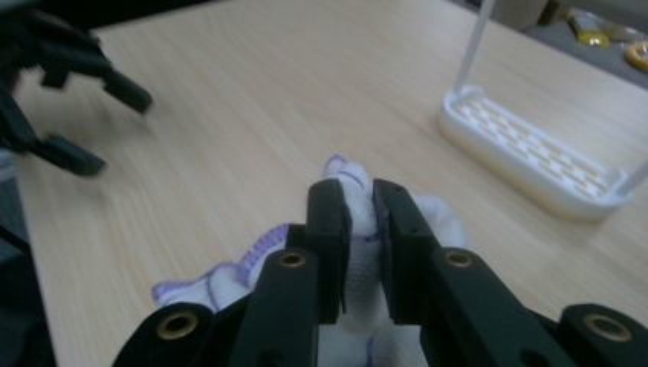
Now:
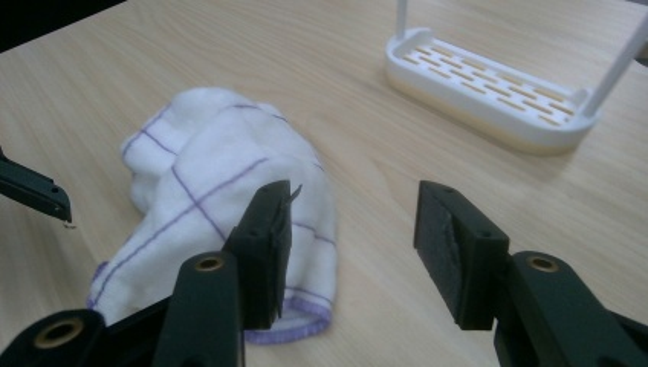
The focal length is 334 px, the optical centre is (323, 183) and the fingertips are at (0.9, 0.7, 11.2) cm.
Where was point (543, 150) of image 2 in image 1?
[575, 217]
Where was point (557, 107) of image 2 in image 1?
[591, 181]
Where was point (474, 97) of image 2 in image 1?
[518, 158]
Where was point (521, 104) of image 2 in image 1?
[560, 173]
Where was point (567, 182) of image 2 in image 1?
[594, 249]
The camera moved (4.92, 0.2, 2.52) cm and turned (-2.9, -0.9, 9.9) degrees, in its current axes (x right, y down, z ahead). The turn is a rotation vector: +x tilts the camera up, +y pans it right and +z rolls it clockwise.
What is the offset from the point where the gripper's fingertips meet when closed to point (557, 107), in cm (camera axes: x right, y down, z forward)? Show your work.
Same point in image 1: (591, 181)
Lens distortion: small
Without the rotation = (591, 181) rotated by (2.9, 0.9, -9.9) degrees = (595, 117)
Shift in x = 595 - 557 = 38 px
Pixels from centre = 595 - 323 = 272 px
Depth = (focal length · move right - pixels from centre · move ahead) / shift = (334 · 4.92 - 272 · 2.52) / 38 = (1643.28 - 685.44) / 38 = 957.84 / 38 = 25.2 cm
Right of the camera ≈ 17.9 cm
Down from the camera ≈ -5.8 cm
From the fingertips = (right, down, depth) - fingertips = (17.9, -5.8, 25.2) - (0.9, 0.7, 11.2) = (17.0, -6.5, 14.0) cm
Between the fingers? no
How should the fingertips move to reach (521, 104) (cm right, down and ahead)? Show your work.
Same point in image 1: (560, 173)
Lens distortion: small
Without the rotation = (560, 173) rotated by (2.9, 0.9, -9.9) degrees = (563, 114)
Shift in x = 563 - 521 = 42 px
Pixels from centre = 563 - 323 = 240 px
Depth = (focal length · move right - pixels from centre · move ahead) / shift = (334 · 4.92 - 240 · 2.52) / 42 = (1643.28 - 604.8) / 42 = 1038.48 / 42 = 24.7 cm
Right of the camera ≈ 14.8 cm
Down from the camera ≈ -5.9 cm
From the fingertips = (right, down, depth) - fingertips = (14.8, -5.9, 24.7) - (0.9, 0.7, 11.2) = (13.9, -6.6, 13.5) cm
Between the fingers? no
